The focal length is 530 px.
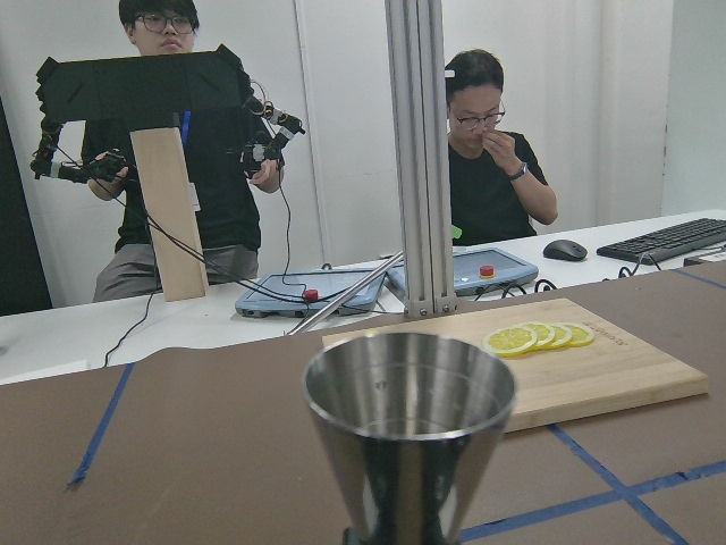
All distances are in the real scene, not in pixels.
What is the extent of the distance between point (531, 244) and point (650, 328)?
844mm

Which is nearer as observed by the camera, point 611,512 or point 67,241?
point 611,512

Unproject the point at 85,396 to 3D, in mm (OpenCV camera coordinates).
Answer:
(-313, 137, 593)

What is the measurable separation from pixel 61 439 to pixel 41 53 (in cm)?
222.4

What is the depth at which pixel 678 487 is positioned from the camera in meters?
0.371

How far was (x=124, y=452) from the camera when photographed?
0.479m

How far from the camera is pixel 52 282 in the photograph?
237.6cm

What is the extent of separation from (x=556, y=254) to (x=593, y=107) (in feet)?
5.147

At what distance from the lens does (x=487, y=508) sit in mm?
370

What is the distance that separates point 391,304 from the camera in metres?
1.089

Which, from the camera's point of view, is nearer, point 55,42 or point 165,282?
point 165,282

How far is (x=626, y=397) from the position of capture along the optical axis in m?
0.466

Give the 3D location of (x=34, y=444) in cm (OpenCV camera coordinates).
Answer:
(-31.7, 16.3, 50.6)

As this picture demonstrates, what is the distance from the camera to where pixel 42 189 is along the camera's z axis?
7.465 ft

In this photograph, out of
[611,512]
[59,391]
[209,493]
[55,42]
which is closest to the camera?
[611,512]

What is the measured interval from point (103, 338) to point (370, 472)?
109.7 centimetres

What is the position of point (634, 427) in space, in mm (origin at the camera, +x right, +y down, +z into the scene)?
(227, 127, 442)

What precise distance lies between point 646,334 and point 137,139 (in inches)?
41.58

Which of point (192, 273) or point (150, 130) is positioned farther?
point (192, 273)

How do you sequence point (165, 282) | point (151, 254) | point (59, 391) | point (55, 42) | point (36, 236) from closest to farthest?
point (59, 391) → point (165, 282) → point (151, 254) → point (55, 42) → point (36, 236)

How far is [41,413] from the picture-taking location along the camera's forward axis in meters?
0.565

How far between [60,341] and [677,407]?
3.551 feet

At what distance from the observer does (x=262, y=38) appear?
236.0 centimetres
